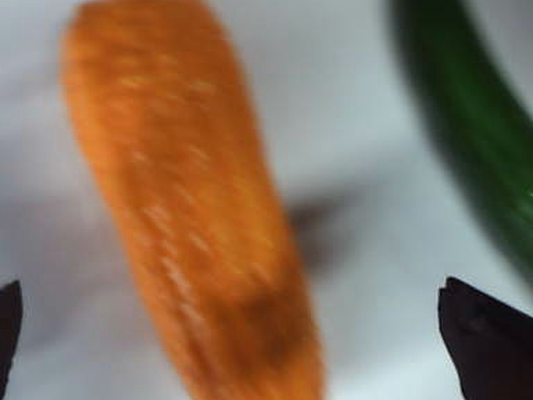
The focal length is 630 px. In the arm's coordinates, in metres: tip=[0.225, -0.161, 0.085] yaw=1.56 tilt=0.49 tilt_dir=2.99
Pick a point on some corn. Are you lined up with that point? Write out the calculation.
Corn: pixel (196, 217)
Where the gripper would land: (228, 297)
Gap right in the picture ≈ -0.007 m
Gap up in the picture ≈ 0.019 m
Picture right, in the arm's axes = (cos(yaw), sin(yaw)) = (cos(1.56), sin(1.56)) = (0.011, 1.000)
Picture up, in the arm's axes = (-sin(yaw), cos(yaw)) = (-1.000, 0.011)
Move = gap right × picture right + gap up × picture up = -0.007 × (0.011, 1.000) + 0.019 × (-1.000, 0.011) = (-0.019, -0.007) m
New position = tip + move = (0.225, -0.161) + (-0.019, -0.007) = (0.206, -0.168) m
Length of the move = √((-0.019)² + (-0.007)²) = 0.02025 m
Lined up (within 0.02 m)? 0.02025 ≥ 0.02, so no
